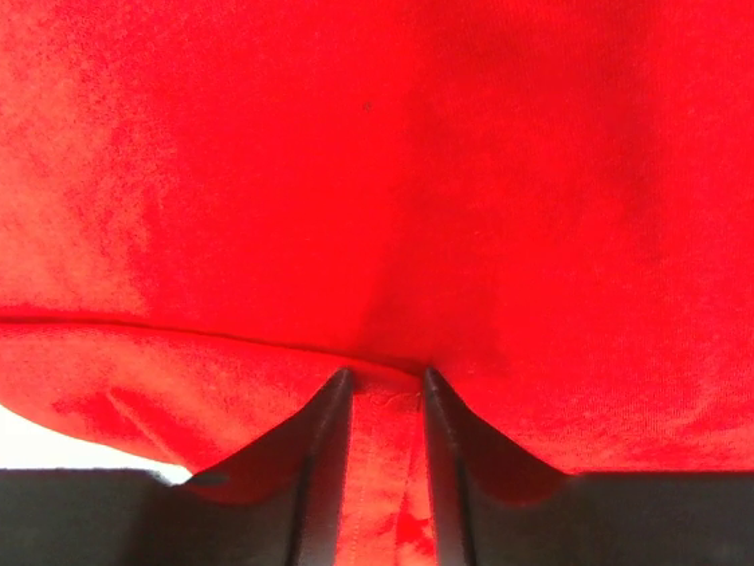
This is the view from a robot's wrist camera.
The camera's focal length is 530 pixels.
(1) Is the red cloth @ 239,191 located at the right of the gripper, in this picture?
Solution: No.
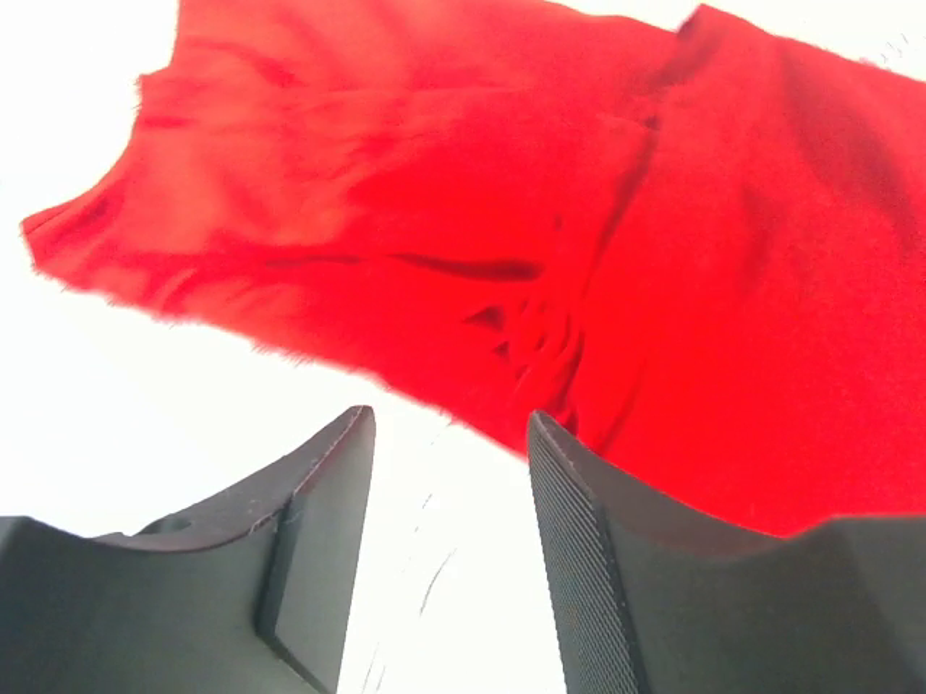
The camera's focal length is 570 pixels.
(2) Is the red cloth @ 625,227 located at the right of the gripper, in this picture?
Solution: Yes.
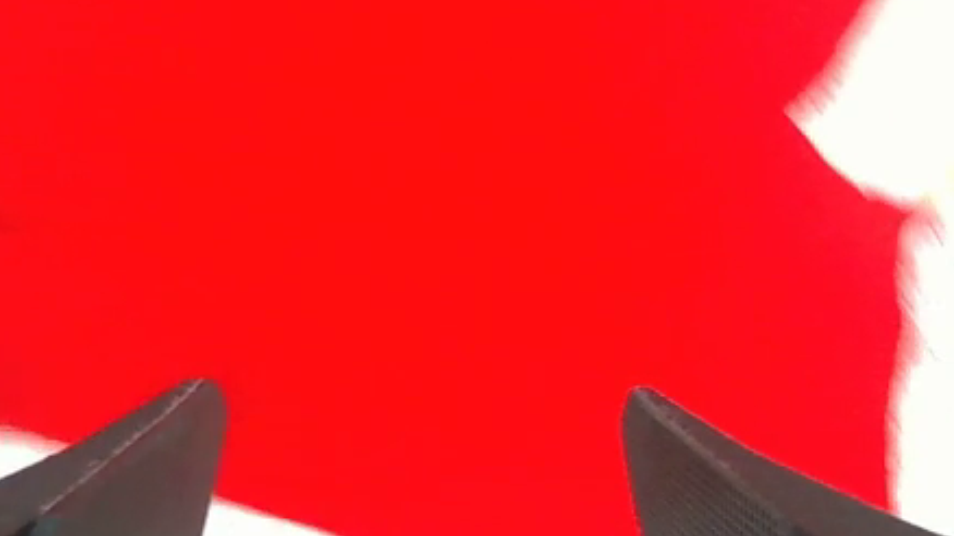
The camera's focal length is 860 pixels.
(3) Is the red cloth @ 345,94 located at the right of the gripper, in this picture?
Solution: No.
